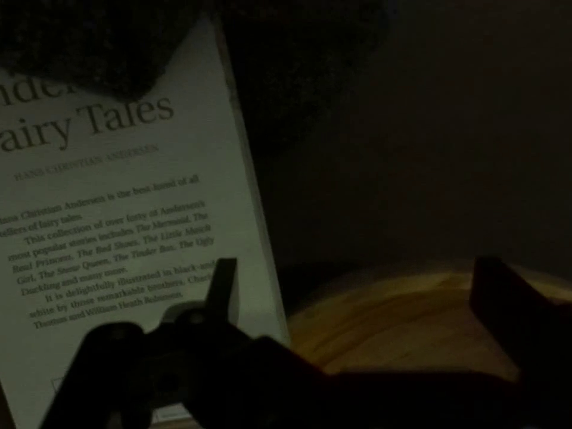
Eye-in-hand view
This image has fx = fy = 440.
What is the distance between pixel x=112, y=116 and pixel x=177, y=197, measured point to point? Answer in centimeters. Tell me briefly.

The distance from pixel x=112, y=116 to pixel x=177, y=197 is 4.1 centimeters.

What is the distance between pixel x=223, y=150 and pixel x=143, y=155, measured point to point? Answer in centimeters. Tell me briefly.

The distance from pixel x=223, y=150 to pixel x=143, y=155 is 3.3 centimeters.

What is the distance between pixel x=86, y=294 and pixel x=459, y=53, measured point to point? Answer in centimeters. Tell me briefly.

The distance from pixel x=86, y=294 to pixel x=459, y=53 is 23.1 centimeters.

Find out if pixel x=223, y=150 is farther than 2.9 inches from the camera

Yes

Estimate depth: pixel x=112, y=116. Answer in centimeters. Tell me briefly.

Pixel x=112, y=116 is at a depth of 17.2 centimeters.

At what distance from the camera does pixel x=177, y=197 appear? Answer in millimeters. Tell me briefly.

The depth of pixel x=177, y=197 is 184 millimeters.

